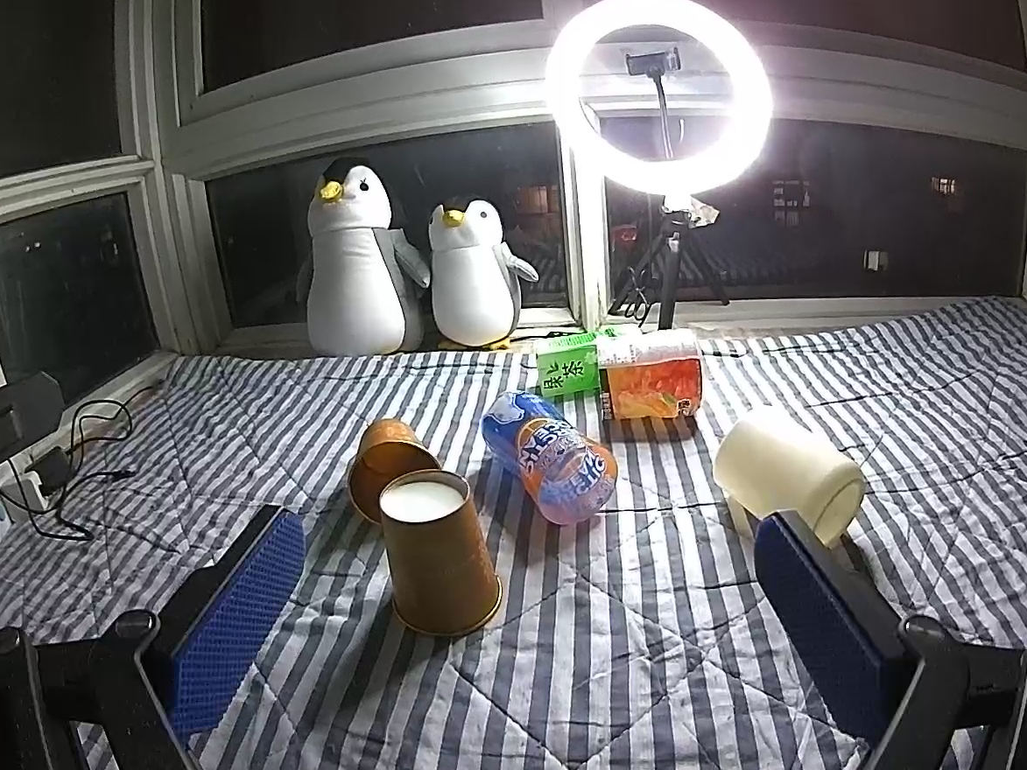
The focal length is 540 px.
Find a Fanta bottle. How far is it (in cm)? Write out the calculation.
Location: (550, 470)
Edges: (522, 486), (572, 425)
Apparent size = sqrt((572 - 522)^2 + (486 - 425)^2) = 79 px
True size: about 5.9 cm
Distance = focal length * true size / apparent size = 540 * 5.9 / 79 = 40.3 cm
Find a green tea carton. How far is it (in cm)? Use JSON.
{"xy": [566, 367], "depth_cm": 57.8}
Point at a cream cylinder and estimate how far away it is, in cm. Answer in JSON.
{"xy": [785, 472], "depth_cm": 32.8}
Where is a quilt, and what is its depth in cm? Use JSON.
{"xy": [611, 709], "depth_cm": 24.3}
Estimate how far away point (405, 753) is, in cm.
22.0
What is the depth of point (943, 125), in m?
0.629
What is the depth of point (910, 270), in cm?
76.9
